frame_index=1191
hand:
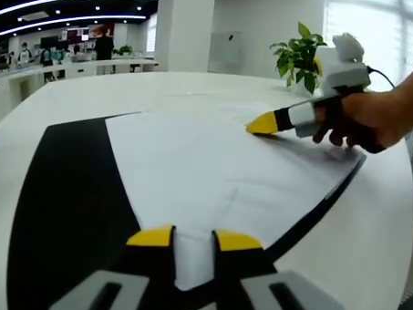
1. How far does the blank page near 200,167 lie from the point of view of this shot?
It's about 19 centimeters away.
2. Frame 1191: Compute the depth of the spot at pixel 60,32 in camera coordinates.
The spot at pixel 60,32 sits about 423 centimeters away.
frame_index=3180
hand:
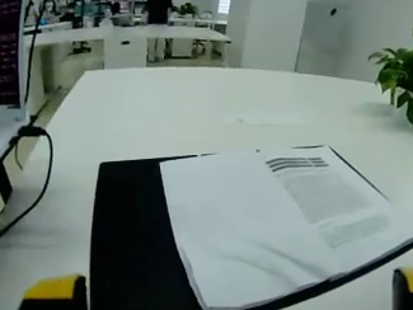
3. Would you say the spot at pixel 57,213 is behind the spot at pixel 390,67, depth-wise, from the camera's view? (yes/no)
no
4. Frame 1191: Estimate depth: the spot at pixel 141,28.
It's roughly 564 centimeters from the lens.
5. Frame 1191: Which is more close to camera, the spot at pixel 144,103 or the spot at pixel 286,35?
The spot at pixel 144,103 is the nearer one.
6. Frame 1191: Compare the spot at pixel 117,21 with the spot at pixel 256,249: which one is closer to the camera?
The spot at pixel 256,249 is nearer.
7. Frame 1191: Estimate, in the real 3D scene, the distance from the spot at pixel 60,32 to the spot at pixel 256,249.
Around 792 centimeters, point to point.
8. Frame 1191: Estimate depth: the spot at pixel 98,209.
It's 13 centimeters away.
